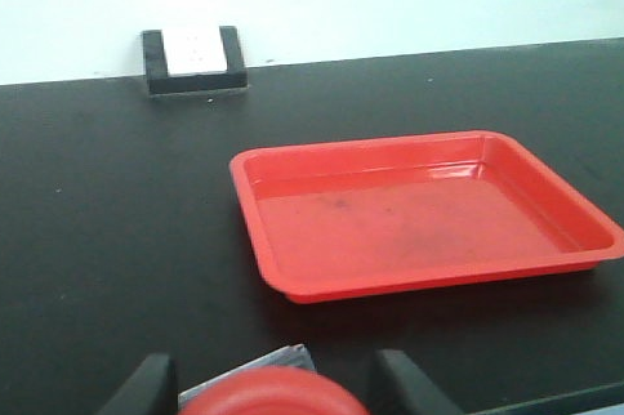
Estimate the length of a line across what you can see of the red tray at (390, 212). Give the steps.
Actual size ≈ 32.8 cm
Opposite edges: (248, 230), (576, 190)
Size in pixels = √((576 - 248)² + (230 - 190)²) = 330 px
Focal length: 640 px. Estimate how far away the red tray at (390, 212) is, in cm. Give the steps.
Distance from the camera = focal length · actual size / size in pixels = 640 · 32.8 / 330 = 63.6 cm
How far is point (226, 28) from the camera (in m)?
0.99
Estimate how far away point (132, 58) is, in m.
0.99
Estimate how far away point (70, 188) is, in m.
0.71
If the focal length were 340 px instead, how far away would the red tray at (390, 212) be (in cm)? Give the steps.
Distance from the camera = focal length · actual size / size in pixels = 340 · 32.8 / 330 = 33.8 cm
